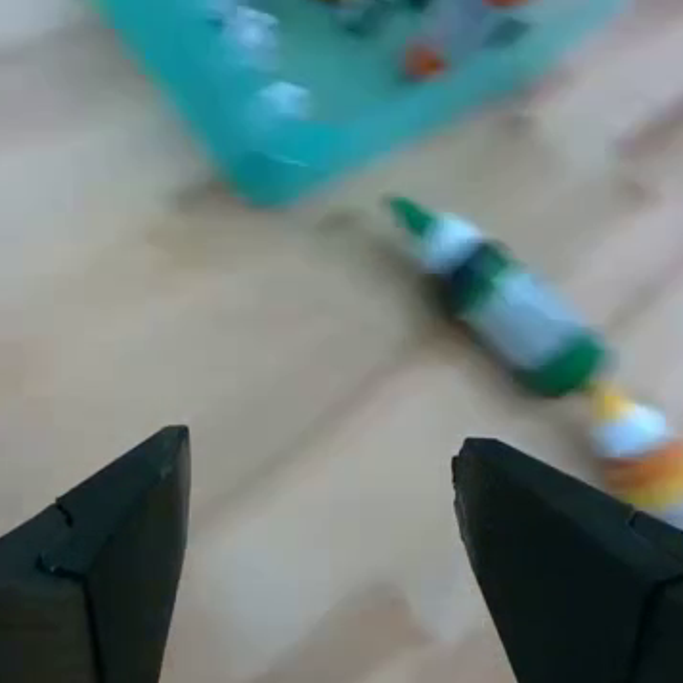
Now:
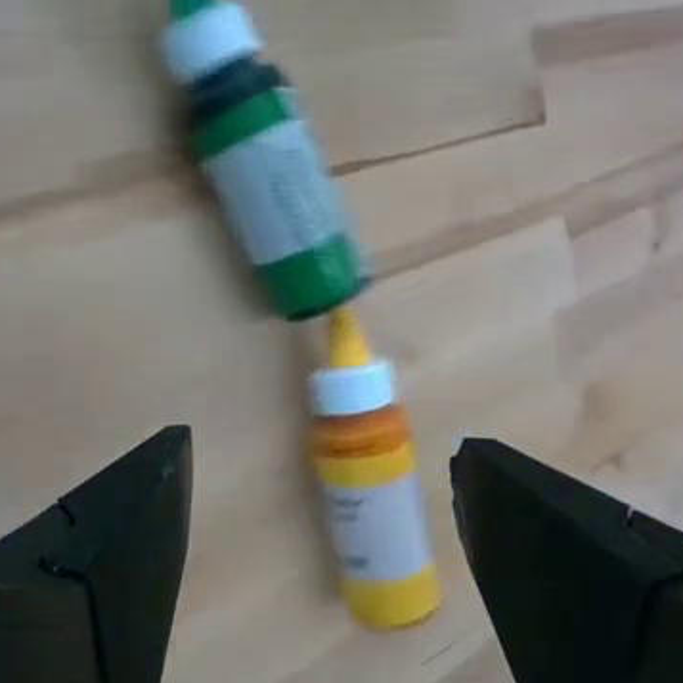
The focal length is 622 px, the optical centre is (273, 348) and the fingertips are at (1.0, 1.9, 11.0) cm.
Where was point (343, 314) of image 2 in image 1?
[595, 384]
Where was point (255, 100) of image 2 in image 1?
[487, 264]
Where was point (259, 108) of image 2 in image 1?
[490, 267]
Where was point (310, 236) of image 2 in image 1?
[556, 336]
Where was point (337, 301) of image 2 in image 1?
[585, 373]
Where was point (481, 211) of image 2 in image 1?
[645, 278]
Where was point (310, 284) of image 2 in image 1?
[562, 367]
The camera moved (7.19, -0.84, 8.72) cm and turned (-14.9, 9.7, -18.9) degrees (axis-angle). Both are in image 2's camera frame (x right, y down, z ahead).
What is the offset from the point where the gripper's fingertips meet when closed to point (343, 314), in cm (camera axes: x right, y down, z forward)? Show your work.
In image 1: (595, 384)
Lens distortion: small
With the camera's turn undone = (595, 384) rotated by (14.9, -9.7, 18.9) degrees = (471, 306)
Parallax in x = 471 - 343 = 128 px
Pixels from centre = 471 - 273 = 198 px
Depth = (focal length × move right - pixels from centre × move ahead) / parallax = (622 × 7.19 - 198 × 8.72) / 128 = (4472.18 - 1726.56) / 128 = 2745.62 / 128 = 21.5 cm
Right of the camera = (x - centre x) × depth / focal length = (343 - 273) × 21.5 / 622 = 2.4 cm
Down from the camera = (y - centre y) × depth / focal length = (314 - 348) × 21.5 / 622 = -1.2 cm
Offset = (right, down, depth) - fingertips = (2.4, -1.2, 21.5) - (1.0, 1.9, 11.0) = (1.4, -3.1, 10.5) cm
Is that point where the fingertips would close? no
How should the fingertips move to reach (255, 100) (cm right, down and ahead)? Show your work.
In image 1: (487, 264)
Lens distortion: small
With the camera's turn undone = (487, 264) rotated by (14.9, -9.7, 18.9) degrees = (427, 160)
Parallax in x = 427 - 255 = 172 px
Pixels from centre = 427 - 273 = 154 px
Depth = (focal length × move right - pixels from centre × move ahead) / parallax = (622 × 7.19 - 154 × 8.72) / 172 = (4472.18 - 1342.88) / 172 = 3129.3 / 172 = 18.2 cm
Right of the camera = (x - centre x) × depth / focal length = (255 - 273) × 18.2 / 622 = -0.5 cm
Down from the camera = (y - centre y) × depth / focal length = (100 - 348) × 18.2 / 622 = -7.3 cm
Offset = (right, down, depth) - fingertips = (-0.5, -7.3, 18.2) - (1.0, 1.9, 11.0) = (-1.5, -9.2, 7.2) cm
Is that point where the fingertips would close? no
